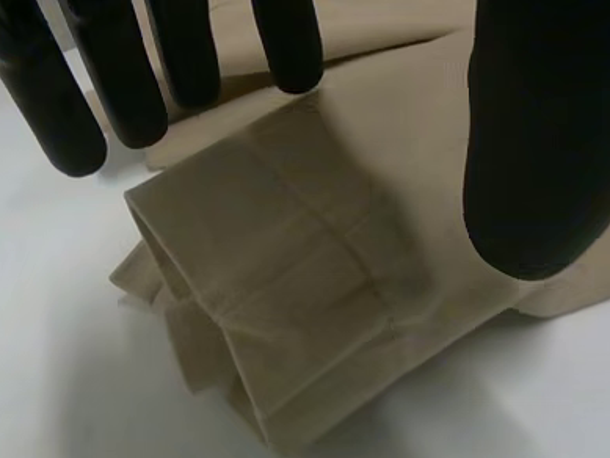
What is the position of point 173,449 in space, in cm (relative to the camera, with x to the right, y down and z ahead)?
(-3.4, 5.7, 15.9)

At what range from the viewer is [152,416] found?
170mm

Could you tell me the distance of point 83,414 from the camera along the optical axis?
0.575 feet

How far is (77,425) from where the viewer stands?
17.2 cm

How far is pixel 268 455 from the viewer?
15.2cm

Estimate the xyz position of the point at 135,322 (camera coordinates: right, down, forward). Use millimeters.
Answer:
(-58, 32, 206)

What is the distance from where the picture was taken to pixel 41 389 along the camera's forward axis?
189mm

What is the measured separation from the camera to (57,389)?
0.613 feet

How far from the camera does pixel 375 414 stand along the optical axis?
0.510 feet

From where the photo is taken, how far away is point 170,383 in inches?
7.04
